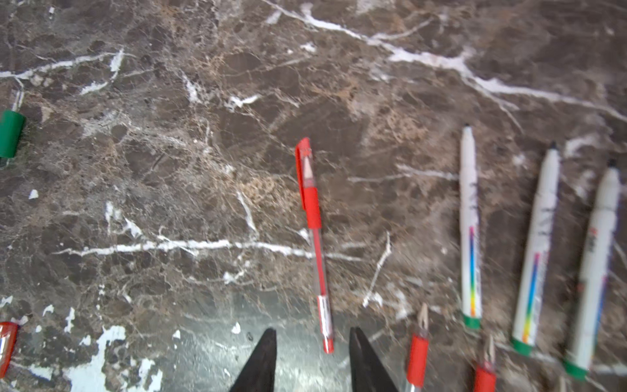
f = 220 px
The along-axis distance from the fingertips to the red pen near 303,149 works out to 105 millimetres.
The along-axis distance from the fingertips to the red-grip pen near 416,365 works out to 23 millimetres.
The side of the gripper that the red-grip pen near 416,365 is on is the right.
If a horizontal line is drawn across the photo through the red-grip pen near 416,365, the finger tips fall above it.
